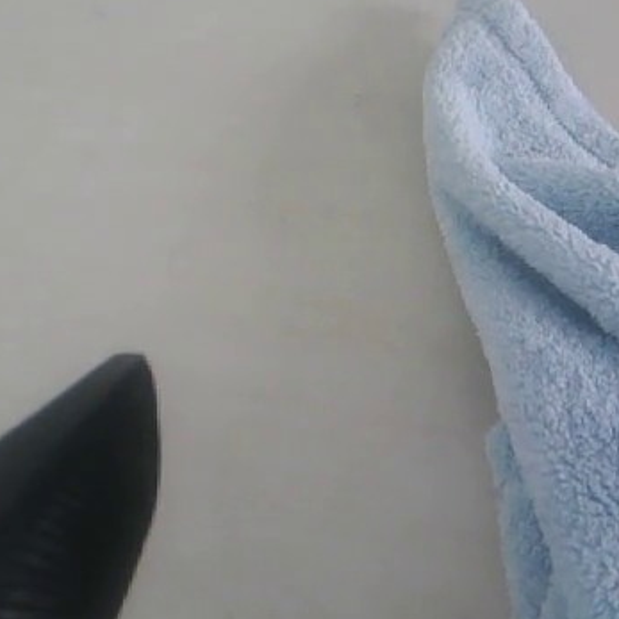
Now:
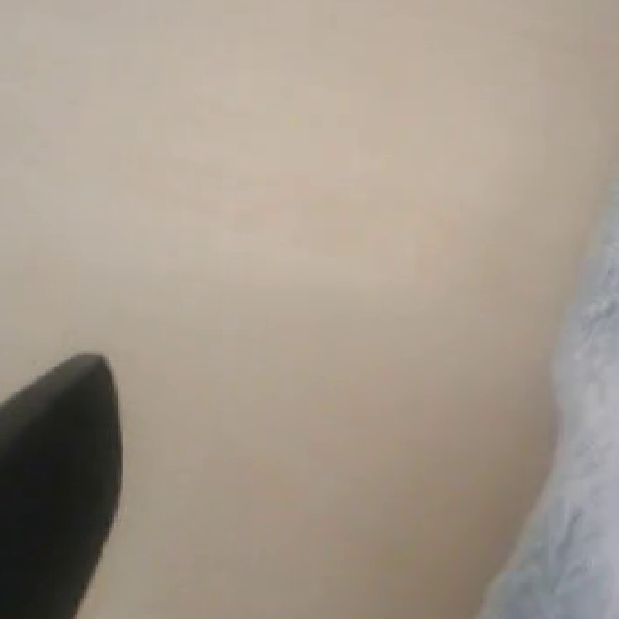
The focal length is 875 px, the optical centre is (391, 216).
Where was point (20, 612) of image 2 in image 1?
on the gripper
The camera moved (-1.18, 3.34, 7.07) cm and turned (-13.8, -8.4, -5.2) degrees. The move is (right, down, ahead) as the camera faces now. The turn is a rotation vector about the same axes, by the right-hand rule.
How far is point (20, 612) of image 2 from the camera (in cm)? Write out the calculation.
In image 1: it moves with the camera, so can't triangulate
Estimated depth ≈ 9.1 cm
